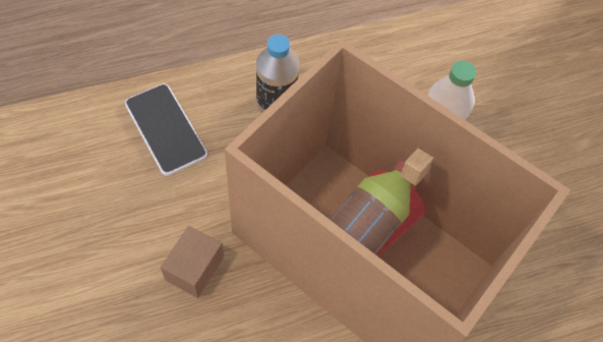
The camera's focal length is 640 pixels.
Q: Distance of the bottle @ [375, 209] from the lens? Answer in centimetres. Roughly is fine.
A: Approx. 73 cm
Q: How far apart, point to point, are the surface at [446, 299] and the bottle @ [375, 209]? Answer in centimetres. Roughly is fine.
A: Approx. 19 cm
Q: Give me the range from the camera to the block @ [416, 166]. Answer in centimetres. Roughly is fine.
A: Approx. 72 cm
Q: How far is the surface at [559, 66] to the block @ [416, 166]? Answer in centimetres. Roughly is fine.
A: Approx. 45 cm
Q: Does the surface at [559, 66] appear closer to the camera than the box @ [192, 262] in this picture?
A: No
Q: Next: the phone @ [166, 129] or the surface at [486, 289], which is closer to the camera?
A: The surface at [486, 289]
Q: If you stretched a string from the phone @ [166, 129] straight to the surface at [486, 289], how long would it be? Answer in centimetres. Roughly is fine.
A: Approx. 51 cm
